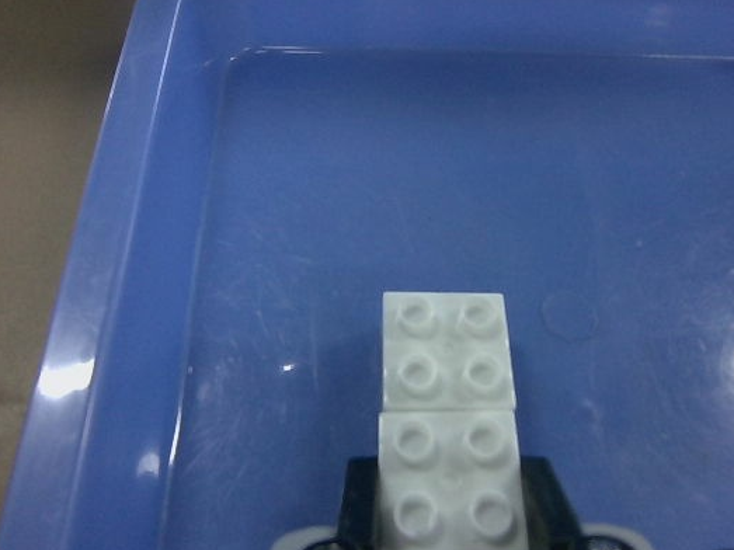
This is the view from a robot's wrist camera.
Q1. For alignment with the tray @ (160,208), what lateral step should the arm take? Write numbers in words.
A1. Left: eight centimetres

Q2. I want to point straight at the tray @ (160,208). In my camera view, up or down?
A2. Up

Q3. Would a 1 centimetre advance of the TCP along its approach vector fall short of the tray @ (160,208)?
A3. Yes

